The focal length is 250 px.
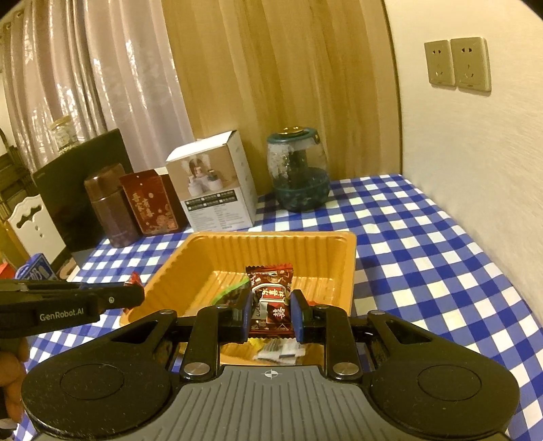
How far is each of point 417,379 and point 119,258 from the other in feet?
2.049

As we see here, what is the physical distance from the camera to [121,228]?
0.550 m

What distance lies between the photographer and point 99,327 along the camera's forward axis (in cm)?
34.9

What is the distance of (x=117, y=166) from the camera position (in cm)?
51.6

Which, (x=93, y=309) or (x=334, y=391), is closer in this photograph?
(x=334, y=391)

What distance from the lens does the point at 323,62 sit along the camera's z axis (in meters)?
0.462

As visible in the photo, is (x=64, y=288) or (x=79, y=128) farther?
(x=79, y=128)

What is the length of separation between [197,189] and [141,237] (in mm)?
240

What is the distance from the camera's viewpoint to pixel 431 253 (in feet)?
1.144

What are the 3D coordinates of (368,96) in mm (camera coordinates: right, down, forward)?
(230, -325, 503)

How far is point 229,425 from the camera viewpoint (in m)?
0.039

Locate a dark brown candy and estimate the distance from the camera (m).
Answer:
(271, 298), 0.139 m

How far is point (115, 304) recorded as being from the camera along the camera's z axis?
17.0 centimetres

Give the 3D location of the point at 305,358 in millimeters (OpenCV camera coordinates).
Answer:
(32, 115, 214)

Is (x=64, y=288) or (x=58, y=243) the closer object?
(x=64, y=288)

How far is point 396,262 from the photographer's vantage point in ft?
1.166

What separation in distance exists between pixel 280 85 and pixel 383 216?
0.359 metres

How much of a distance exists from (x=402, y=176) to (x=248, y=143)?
400 mm
